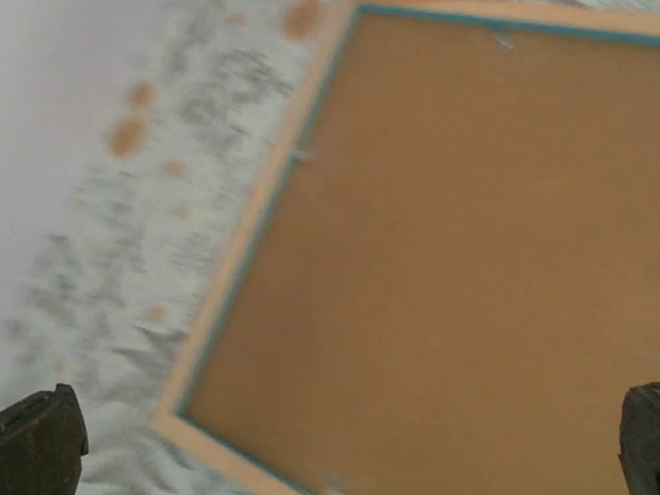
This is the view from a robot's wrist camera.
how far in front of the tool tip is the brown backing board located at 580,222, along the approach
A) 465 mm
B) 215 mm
B)
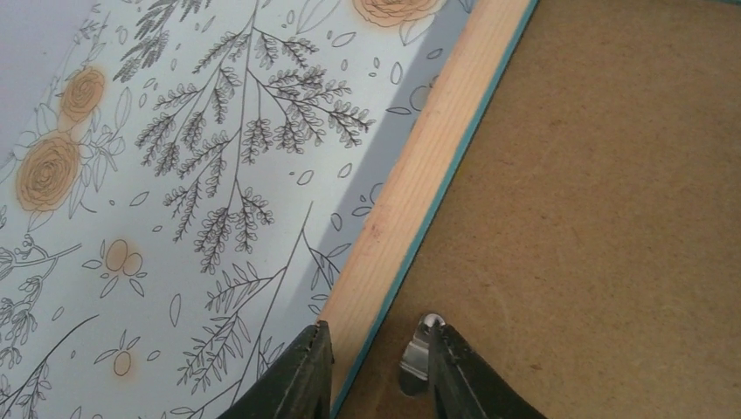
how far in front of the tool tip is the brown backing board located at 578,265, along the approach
10 mm
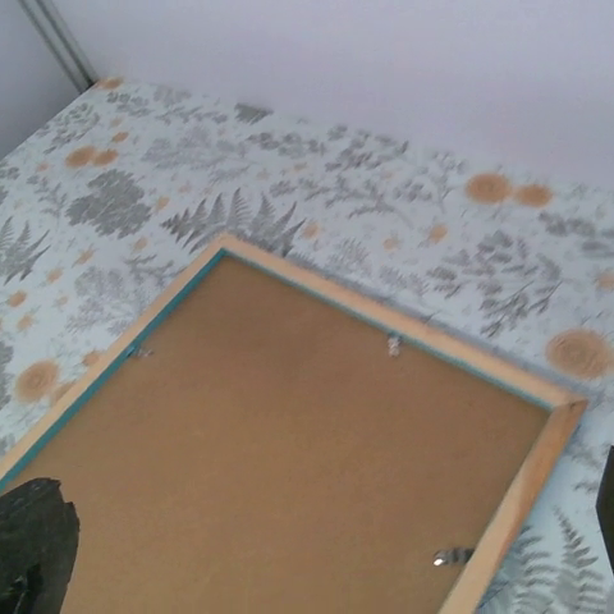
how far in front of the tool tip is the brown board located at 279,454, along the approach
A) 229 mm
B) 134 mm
A)
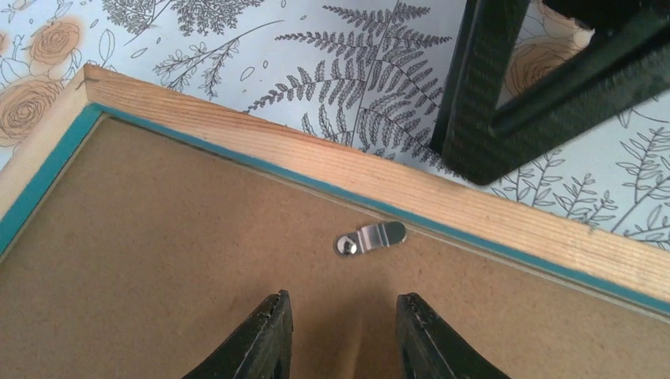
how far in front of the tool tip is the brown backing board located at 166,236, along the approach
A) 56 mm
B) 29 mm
B)
